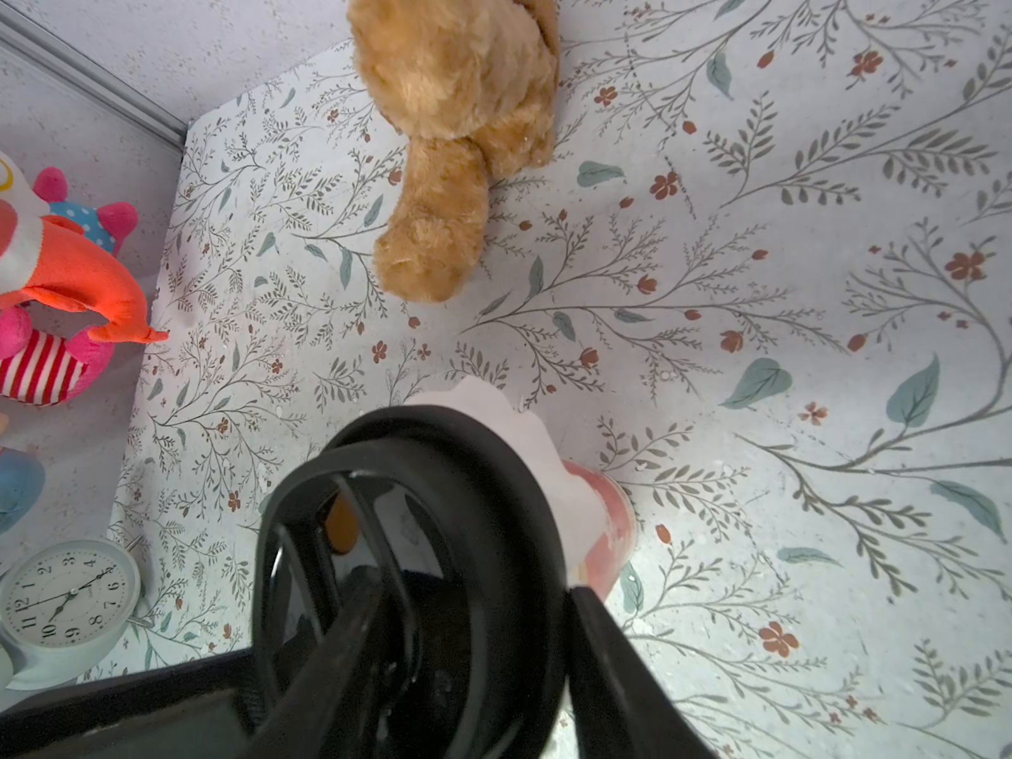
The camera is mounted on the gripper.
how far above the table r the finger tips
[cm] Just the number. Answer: 17.5
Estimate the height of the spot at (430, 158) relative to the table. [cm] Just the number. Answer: 6.9
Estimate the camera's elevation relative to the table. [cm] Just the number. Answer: 26.7
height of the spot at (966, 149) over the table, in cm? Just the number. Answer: 0.0
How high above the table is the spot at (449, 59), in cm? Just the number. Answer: 15.0
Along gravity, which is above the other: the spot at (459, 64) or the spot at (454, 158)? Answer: spot at (459, 64)
